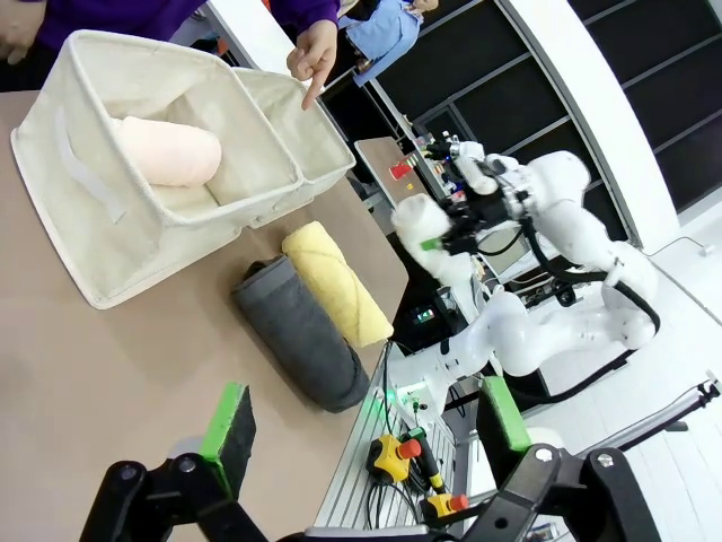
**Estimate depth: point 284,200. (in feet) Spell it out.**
Two feet

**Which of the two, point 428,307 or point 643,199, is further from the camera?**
Point 643,199

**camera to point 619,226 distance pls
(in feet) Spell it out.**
Thirteen feet

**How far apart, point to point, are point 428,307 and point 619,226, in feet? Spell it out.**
Ten feet

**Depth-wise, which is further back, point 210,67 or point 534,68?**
Point 534,68

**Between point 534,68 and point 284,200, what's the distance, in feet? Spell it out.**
Fifteen feet

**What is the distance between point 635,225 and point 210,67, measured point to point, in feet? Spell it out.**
Sixteen feet

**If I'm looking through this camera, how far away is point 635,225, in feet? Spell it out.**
Thirteen feet

